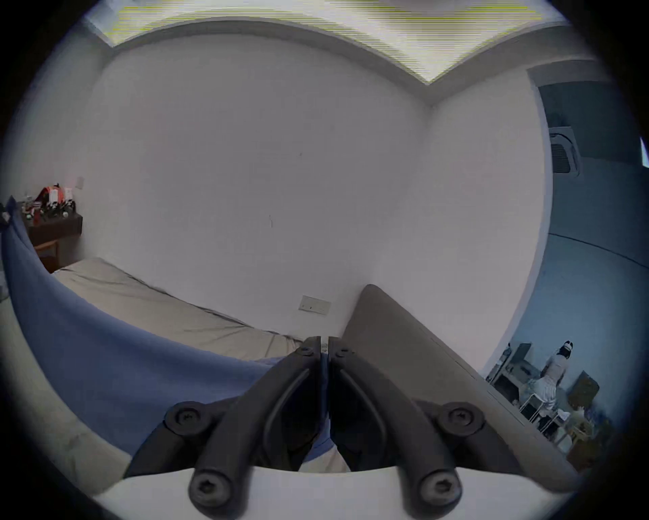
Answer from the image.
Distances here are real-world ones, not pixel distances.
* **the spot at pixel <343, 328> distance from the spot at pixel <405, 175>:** 1054 mm
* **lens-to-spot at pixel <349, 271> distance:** 1122 mm
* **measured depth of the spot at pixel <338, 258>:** 1092 mm
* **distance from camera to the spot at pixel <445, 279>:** 648 mm
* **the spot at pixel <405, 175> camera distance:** 1042 mm
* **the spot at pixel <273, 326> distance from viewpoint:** 1125 mm
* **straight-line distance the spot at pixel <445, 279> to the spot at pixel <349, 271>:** 573 mm
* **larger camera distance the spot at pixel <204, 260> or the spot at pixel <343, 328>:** the spot at pixel <343, 328>
